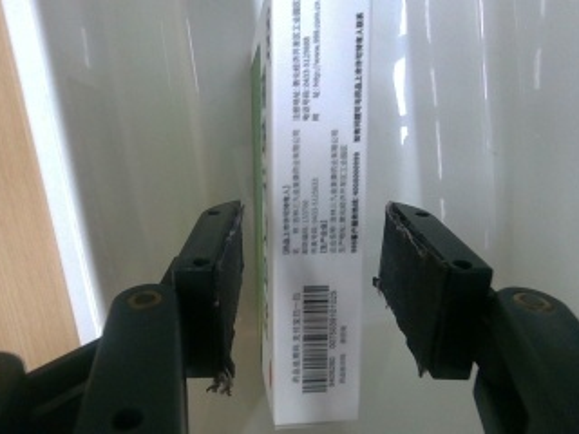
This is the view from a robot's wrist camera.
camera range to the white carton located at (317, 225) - 95 mm
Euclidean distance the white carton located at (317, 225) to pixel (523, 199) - 177 mm
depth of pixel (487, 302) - 79 mm
